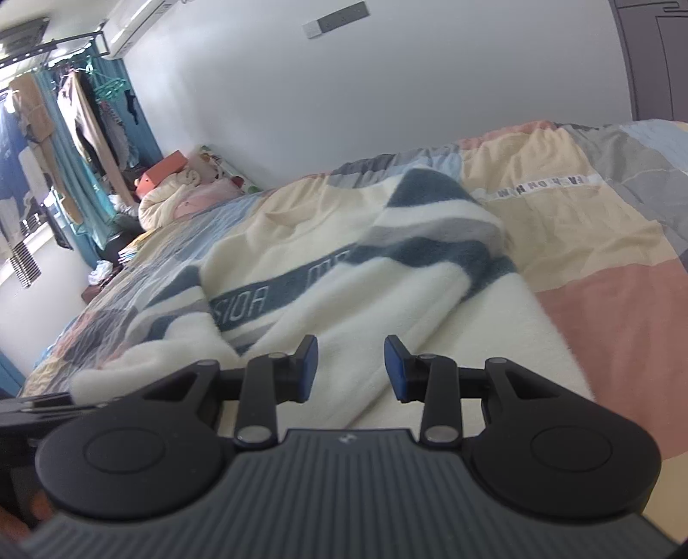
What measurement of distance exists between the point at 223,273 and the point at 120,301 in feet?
1.358

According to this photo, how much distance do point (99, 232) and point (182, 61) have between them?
48.64 inches

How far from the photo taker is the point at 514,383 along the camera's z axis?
0.078m

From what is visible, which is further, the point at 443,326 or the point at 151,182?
the point at 151,182

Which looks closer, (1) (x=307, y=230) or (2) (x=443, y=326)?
(2) (x=443, y=326)

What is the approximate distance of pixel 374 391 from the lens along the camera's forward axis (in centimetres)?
22.2

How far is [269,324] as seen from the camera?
1.137 feet

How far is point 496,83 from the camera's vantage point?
48.51 inches

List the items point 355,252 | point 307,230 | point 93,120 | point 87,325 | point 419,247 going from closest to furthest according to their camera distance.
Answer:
point 419,247 < point 355,252 < point 307,230 < point 87,325 < point 93,120

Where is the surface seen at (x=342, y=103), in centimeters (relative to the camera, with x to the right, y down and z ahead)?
(-3.2, -85.5, 155.0)

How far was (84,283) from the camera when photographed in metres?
1.868

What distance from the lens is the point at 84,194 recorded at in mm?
1231

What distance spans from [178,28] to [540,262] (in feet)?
7.659

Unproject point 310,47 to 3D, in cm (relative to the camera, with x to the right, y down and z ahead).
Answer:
(-19.7, -114.4, 139.5)

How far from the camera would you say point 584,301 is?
215mm

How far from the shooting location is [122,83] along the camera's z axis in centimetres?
144.6

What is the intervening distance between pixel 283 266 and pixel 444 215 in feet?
0.807

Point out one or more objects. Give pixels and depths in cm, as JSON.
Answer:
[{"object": "sweater", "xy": [387, 310], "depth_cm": 26.6}]
